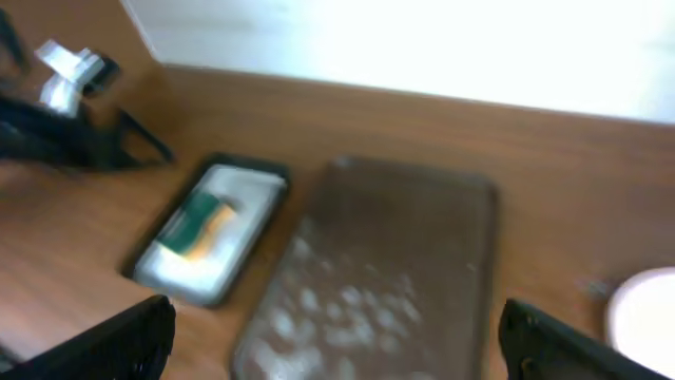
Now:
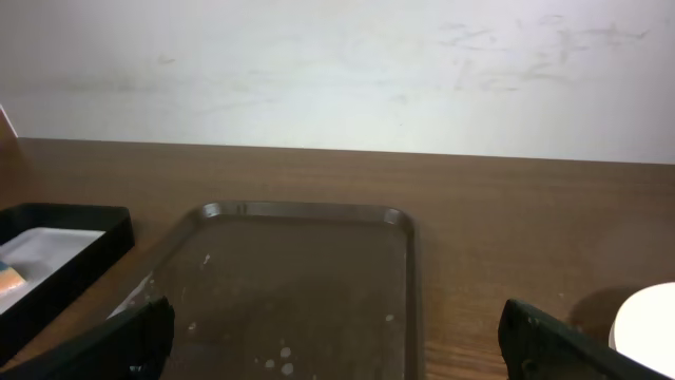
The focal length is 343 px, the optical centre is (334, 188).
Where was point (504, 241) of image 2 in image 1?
[571, 212]
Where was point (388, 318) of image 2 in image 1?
[472, 266]
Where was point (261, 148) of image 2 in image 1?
[366, 88]
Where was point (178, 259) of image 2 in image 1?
[325, 203]
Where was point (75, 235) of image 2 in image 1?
[248, 176]
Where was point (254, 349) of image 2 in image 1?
[387, 276]
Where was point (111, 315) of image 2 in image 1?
[294, 242]
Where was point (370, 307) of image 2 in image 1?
[460, 257]
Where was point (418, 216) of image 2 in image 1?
[503, 181]
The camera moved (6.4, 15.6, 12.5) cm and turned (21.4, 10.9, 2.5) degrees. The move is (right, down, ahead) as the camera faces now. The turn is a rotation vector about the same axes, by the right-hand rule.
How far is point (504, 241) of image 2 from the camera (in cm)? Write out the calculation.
Match in image 1: (571, 212)
Lens distortion: small
With the camera's turn undone = (571, 212) rotated by (-21.4, -10.9, -2.5) degrees = (504, 331)
Parallax in y = 331 - 241 = 90 px
Pixels from centre = 331 - 188 = 143 px
Depth = (focal length · move down - pixels from centre · move ahead) / parallax = (343 · 15.6 - 143 · 12.5) / 90 = (5350.8 - 1787.5) / 90 = 3563.3 / 90 = 39.6 cm
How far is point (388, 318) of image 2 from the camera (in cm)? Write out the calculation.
Match in image 1: (472, 266)
Lens distortion: small
With the camera's turn undone = (472, 266) rotated by (-21.4, -10.9, -2.5) degrees = (423, 405)
Parallax in y = 405 - 318 = 87 px
Pixels from centre = 405 - 188 = 217 px
Depth = (focal length · move down - pixels from centre · move ahead) / parallax = (343 · 15.6 - 217 · 12.5) / 87 = (5350.8 - 2712.5) / 87 = 2638.3 / 87 = 30.3 cm
